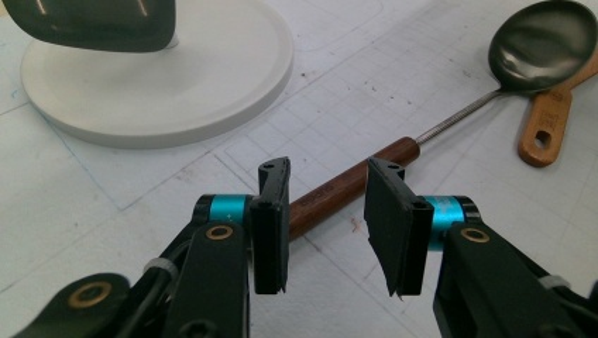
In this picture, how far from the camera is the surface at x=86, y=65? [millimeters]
229 mm.
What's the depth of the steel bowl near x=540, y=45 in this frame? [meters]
0.243 m.
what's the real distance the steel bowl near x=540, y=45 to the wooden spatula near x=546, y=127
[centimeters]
7.2 cm.
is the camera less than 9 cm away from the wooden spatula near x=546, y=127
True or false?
False.
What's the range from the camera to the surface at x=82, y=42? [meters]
0.170 m.
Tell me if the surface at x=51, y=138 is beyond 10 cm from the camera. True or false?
True.
